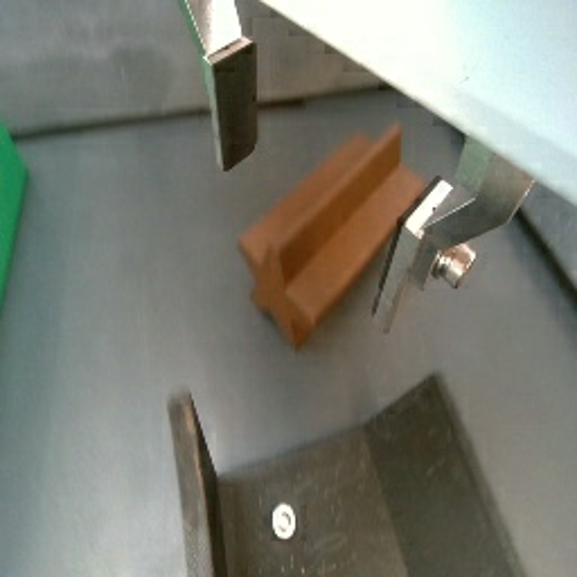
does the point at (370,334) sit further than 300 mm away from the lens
no
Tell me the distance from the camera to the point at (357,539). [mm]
about 147 mm
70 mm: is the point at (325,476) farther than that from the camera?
yes
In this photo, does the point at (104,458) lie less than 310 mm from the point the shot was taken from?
yes
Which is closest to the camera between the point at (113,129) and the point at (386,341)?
the point at (386,341)
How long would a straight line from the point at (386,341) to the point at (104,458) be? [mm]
about 150 mm
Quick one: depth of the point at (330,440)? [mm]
about 165 mm
